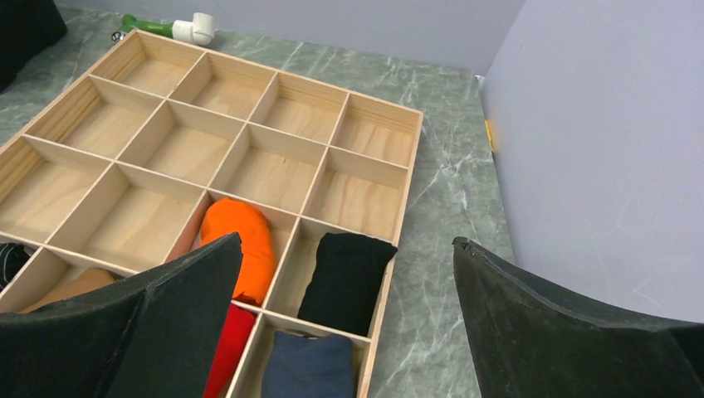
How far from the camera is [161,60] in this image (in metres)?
0.55

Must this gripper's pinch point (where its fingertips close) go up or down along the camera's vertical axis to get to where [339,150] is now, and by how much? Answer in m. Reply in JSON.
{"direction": "up", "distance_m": 0.079}

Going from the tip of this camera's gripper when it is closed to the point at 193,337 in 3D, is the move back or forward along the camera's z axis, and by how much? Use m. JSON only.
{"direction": "back", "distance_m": 0.043}

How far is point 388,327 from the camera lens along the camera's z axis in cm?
39.9

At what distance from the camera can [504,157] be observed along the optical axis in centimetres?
57.3

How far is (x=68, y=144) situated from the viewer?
17.97 inches

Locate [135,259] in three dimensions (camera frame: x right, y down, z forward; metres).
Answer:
(-0.244, 0.068, 0.391)

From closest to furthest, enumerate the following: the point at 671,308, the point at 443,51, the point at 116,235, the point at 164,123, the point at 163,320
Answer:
the point at 163,320, the point at 671,308, the point at 116,235, the point at 164,123, the point at 443,51

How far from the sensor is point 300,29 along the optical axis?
0.63 metres

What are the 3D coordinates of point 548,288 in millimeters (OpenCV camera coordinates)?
(47, 22, 89)

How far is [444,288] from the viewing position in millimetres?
436

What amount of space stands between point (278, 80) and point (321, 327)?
1.185 ft

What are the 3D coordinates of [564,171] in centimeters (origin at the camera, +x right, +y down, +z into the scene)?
(24.8, -3.2, 43.2)

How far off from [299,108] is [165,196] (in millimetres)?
228

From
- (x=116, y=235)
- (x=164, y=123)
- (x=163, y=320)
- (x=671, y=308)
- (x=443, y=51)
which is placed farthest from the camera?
(x=443, y=51)

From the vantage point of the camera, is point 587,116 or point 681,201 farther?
point 587,116

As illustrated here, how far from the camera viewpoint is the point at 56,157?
42.6cm

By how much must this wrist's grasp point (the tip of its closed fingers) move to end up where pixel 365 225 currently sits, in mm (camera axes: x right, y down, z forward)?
(15, 17, 309)

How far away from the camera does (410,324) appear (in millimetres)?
406

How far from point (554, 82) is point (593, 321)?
49.9 centimetres

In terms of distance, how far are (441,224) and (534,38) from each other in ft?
1.04

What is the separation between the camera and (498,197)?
0.52 metres

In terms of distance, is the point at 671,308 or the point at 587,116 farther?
the point at 587,116

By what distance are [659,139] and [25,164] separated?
2.175 ft

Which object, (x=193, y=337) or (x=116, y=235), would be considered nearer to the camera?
(x=193, y=337)

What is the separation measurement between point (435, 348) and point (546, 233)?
201mm

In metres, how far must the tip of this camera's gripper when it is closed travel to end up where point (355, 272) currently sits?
0.23
